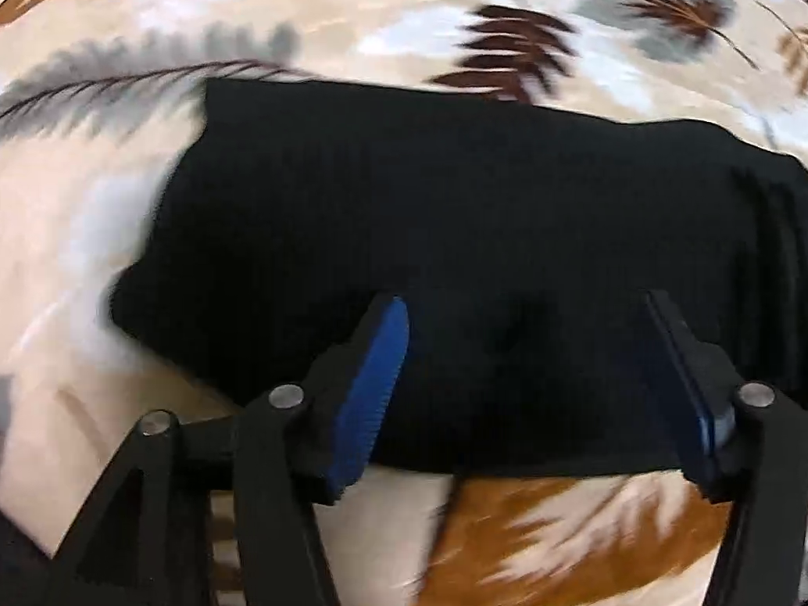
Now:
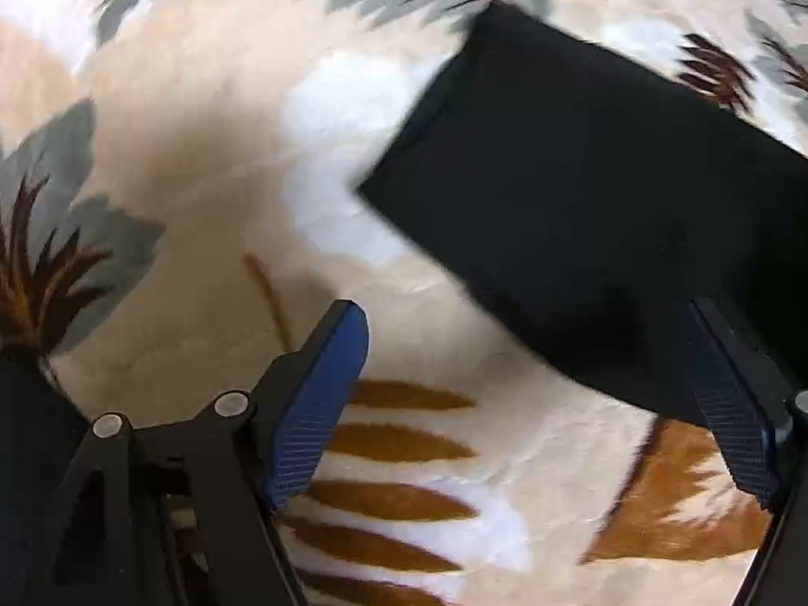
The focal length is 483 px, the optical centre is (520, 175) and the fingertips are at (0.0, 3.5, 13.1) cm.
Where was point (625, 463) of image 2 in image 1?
[423, 527]
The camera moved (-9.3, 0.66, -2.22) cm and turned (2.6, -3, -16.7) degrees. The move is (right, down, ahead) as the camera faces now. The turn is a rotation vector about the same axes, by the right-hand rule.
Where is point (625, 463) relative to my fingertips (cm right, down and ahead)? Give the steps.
Same point in image 1: (423, 527)
Lens distortion: too large to triangulate
Depth by eye ≈ 14.2 cm
Right of the camera ≈ 3.6 cm
Down from the camera ≈ 9.9 cm
From the fingertips = (right, down, depth) - fingertips = (3.6, 9.9, 14.2) - (0.0, 3.5, 13.1) = (3.6, 6.4, 1.1) cm
Would closing now pinch that exact spot? no
